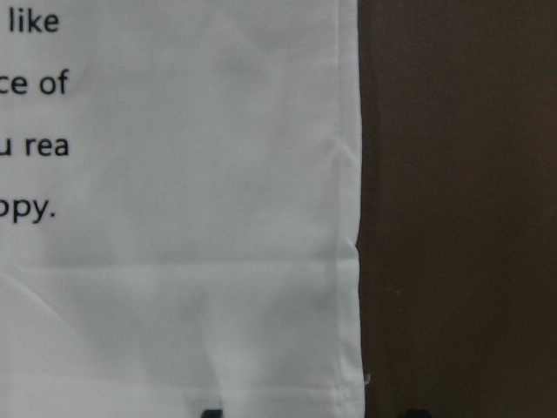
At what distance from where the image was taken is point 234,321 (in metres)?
0.145

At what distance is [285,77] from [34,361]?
0.139 meters

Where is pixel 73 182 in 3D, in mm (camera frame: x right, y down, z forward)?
(-75, -9, 146)

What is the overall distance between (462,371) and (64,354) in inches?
5.73

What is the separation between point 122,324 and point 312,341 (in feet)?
0.229

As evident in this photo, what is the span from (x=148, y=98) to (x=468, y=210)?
12.1 cm

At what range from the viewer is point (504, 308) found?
0.144m

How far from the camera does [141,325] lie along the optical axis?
147 mm

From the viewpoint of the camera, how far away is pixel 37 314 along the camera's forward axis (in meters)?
0.148

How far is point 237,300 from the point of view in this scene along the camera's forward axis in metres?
0.145

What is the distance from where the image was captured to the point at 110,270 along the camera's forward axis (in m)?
0.147

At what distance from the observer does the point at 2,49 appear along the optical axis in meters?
0.144

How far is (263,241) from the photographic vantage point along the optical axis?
0.473ft

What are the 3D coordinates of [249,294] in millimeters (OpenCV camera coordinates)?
(-11, 31, 145)

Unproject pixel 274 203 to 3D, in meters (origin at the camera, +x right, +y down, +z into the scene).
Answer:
(-0.002, -0.002, 0.144)

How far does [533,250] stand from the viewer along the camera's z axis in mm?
143

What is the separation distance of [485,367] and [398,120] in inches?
3.71

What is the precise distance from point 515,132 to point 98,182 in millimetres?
150
